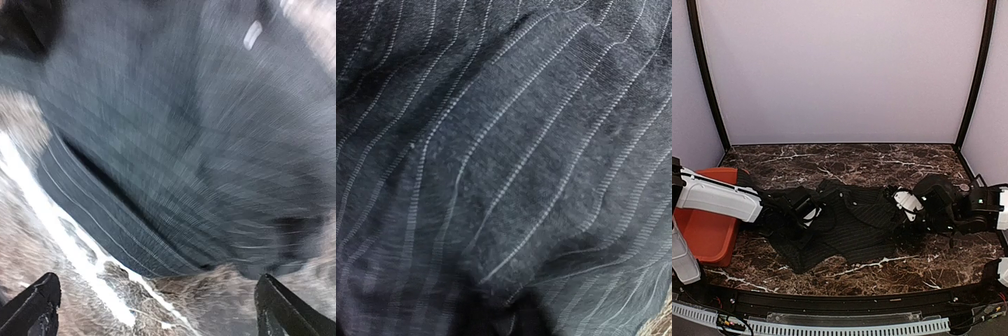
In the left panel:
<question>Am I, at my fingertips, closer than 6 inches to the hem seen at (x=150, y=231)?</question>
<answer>Yep</answer>
